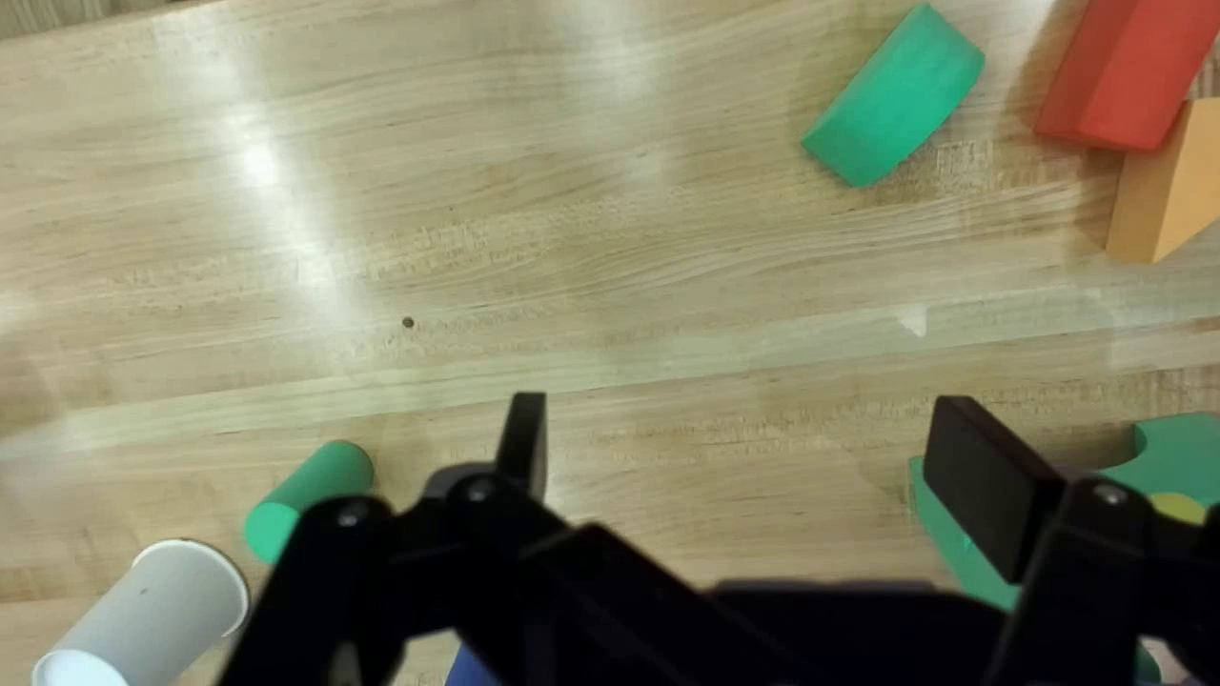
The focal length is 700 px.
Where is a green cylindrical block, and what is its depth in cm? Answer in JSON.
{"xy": [332, 474], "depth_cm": 38.4}
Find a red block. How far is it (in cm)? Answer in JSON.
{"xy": [1141, 44], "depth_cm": 28.7}
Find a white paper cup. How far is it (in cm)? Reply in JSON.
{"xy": [175, 603], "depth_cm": 41.2}
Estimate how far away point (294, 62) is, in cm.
35.4
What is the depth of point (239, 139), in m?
0.37
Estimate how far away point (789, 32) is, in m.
0.33
